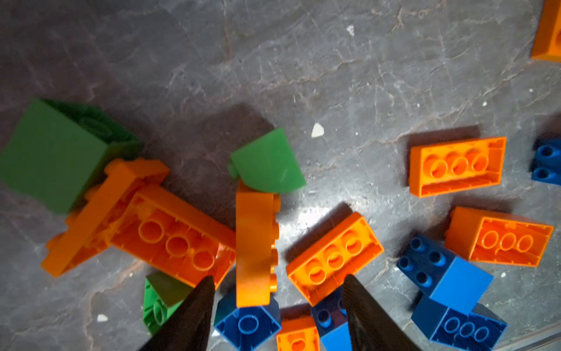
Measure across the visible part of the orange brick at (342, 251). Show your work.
Real span ≈ 6.6 cm
Edges: (297, 288), (371, 229)
Span in the image = √((371 − 297)² + (288 − 229)²) = 95 px
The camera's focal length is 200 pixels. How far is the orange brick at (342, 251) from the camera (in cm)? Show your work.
Distance = focal length × real span ÷ span in the image = 200 × 6.6 ÷ 95 = 13.9 cm
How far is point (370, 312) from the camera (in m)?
0.070
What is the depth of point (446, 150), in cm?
13.9
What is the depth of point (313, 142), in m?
0.132
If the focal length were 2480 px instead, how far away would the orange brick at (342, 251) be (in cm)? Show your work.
Distance = focal length × real span ÷ span in the image = 2480 × 6.6 ÷ 95 = 172.3 cm
